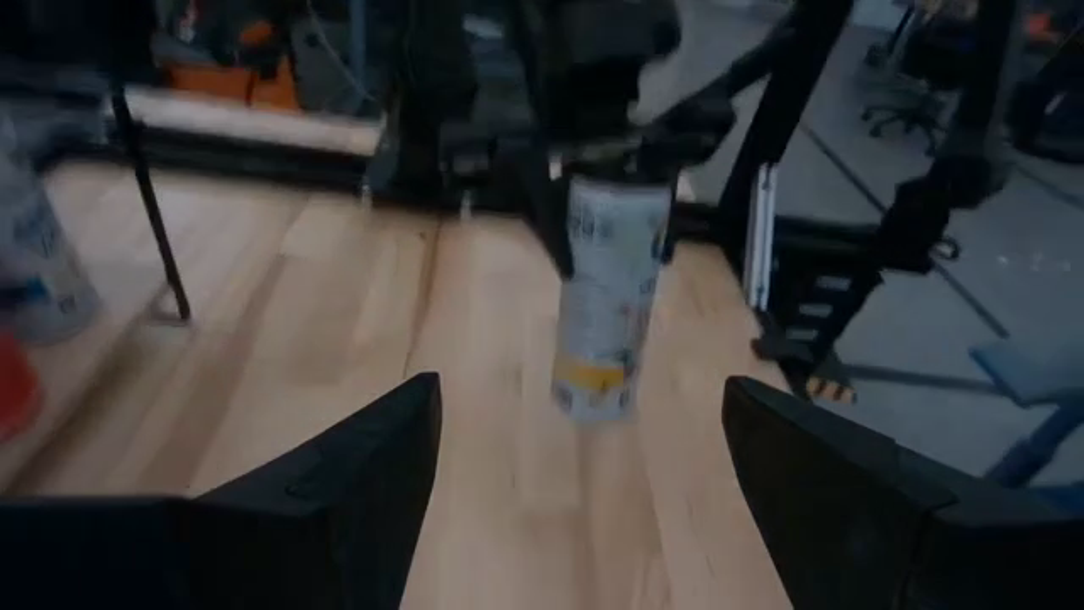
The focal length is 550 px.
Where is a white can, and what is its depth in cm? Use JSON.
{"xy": [619, 210], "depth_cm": 29.1}
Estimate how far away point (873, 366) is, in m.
1.890
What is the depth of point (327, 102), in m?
2.583
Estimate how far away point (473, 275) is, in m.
0.542
